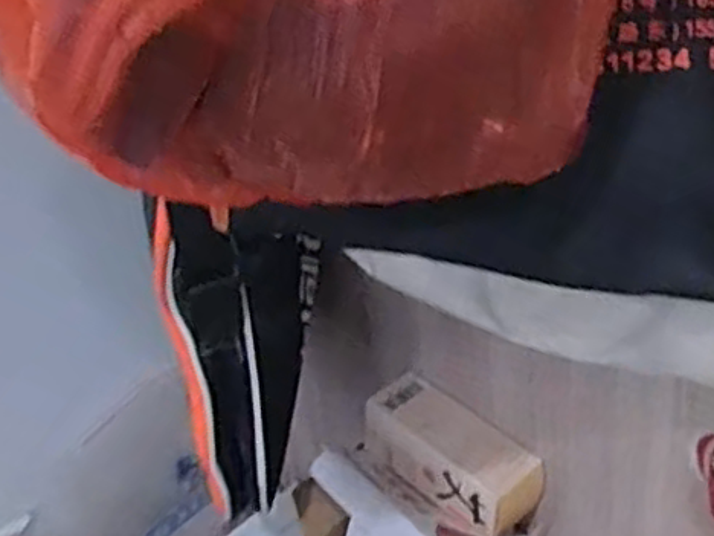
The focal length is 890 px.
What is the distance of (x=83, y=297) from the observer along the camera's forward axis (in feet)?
2.23

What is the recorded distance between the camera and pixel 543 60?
260 millimetres

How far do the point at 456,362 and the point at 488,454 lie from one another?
0.07m

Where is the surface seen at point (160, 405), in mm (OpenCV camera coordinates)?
(-161, 116, 790)

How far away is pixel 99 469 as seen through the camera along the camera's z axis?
30.89 inches

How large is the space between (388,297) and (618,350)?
28.7 centimetres

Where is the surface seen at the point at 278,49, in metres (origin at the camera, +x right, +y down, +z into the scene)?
(-0.019, -0.056, 0.233)

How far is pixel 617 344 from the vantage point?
433 mm

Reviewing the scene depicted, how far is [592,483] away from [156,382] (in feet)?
1.28

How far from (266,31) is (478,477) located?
15.94 inches

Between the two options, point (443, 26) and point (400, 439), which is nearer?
point (443, 26)

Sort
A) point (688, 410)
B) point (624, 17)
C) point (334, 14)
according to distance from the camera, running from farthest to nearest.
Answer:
point (688, 410) > point (624, 17) > point (334, 14)

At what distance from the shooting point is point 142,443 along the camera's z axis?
794 mm

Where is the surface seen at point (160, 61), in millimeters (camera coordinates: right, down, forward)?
(-44, -48, 215)

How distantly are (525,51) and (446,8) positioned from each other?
2.9 cm

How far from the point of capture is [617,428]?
1.679 ft

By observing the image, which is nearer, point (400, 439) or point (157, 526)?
point (400, 439)

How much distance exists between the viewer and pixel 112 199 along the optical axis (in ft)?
2.09

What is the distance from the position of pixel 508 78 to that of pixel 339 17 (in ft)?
0.18

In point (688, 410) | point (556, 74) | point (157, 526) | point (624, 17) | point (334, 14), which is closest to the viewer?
point (334, 14)

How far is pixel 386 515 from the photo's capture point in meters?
0.57

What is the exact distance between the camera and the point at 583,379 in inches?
20.27
